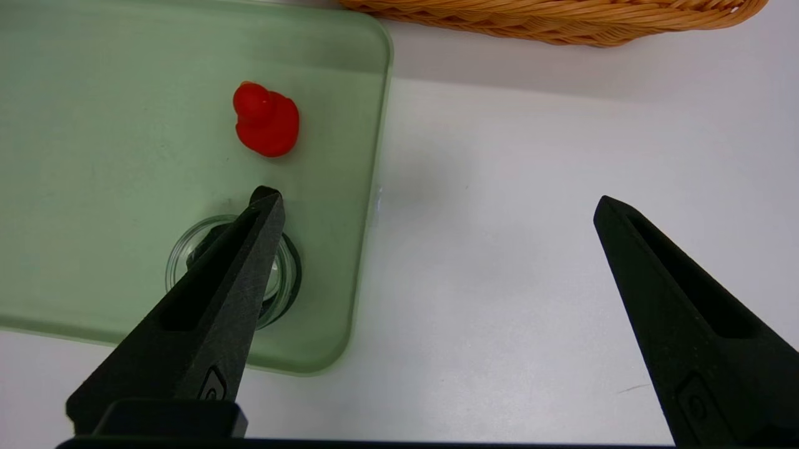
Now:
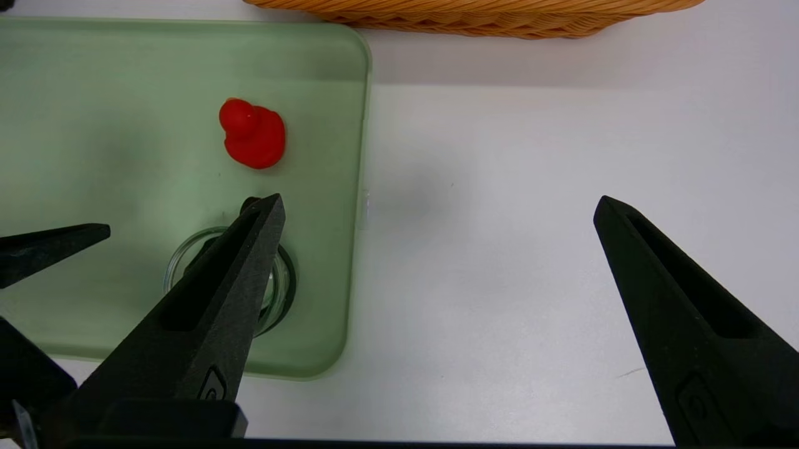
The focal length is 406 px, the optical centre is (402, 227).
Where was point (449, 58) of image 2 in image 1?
[472, 57]
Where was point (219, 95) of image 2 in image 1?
[232, 78]
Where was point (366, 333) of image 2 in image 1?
[370, 331]
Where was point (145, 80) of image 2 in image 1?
[156, 55]
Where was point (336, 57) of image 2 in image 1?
[356, 47]
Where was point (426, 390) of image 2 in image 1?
[427, 392]
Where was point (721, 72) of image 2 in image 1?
[745, 92]
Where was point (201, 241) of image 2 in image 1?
[206, 228]
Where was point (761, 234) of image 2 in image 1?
[771, 259]
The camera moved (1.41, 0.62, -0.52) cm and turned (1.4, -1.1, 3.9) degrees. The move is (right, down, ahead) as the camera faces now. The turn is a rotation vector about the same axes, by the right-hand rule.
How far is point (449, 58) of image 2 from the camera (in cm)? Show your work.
Same point in image 1: (472, 57)
Lens distortion: small
With the camera's turn undone = (472, 57) rotated by (-1.4, 1.1, -3.9) degrees = (468, 63)
Shift in x = 468 - 449 = 19 px
Pixels from centre = 468 - 402 = 66 px
Depth = (focal length * move right - pixels from centre * move ahead) / shift = (406 * 1.41 - 66 * (-0.52)) / 19 = (572.46 - (-34.32)) / 19 = 606.78 / 19 = 31.9 cm
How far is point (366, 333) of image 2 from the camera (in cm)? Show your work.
Same point in image 1: (370, 331)
Lens distortion: small
With the camera's turn undone = (370, 331) rotated by (-1.4, 1.1, -3.9) degrees = (385, 343)
Shift in x = 385 - 366 = 19 px
Pixels from centre = 385 - 402 = -17 px
Depth = (focal length * move right - pixels from centre * move ahead) / shift = (406 * 1.41 - (-17) * (-0.52)) / 19 = (572.46 - 8.84) / 19 = 563.62 / 19 = 29.7 cm
